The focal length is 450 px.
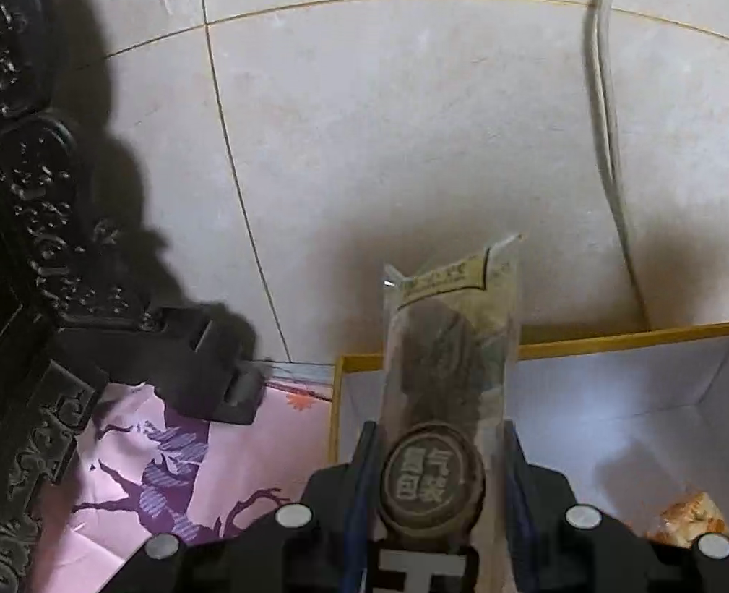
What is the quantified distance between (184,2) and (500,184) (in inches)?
10.32

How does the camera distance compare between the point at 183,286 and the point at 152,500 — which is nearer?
the point at 152,500

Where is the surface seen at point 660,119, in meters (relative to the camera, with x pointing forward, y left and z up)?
(0.234, -0.193, 0.124)

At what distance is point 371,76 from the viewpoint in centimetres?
26.2

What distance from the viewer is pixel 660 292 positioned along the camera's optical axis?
1.060ft

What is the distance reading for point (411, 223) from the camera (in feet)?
1.081

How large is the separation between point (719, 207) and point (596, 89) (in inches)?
5.67

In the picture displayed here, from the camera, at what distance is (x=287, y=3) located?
23.7 centimetres

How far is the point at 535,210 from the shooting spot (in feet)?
0.989

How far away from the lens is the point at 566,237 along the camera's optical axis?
310 millimetres

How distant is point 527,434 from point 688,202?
0.752ft

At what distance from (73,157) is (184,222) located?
0.436 ft

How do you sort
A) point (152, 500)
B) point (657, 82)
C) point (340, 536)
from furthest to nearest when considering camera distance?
point (152, 500) → point (657, 82) → point (340, 536)

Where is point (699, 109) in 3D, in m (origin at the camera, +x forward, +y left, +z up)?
(0.220, -0.221, 0.134)

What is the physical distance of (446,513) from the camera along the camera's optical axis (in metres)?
0.085

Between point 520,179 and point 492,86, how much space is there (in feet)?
0.232

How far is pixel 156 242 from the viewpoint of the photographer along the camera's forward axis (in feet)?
1.262

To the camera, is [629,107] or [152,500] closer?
[629,107]

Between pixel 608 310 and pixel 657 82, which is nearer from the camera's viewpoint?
pixel 657 82

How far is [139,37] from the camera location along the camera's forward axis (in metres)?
0.259

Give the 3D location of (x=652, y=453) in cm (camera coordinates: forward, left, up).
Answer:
(30.5, -24.2, -13.4)

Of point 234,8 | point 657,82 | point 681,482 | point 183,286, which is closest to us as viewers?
point 657,82

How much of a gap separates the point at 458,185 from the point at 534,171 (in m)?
0.054
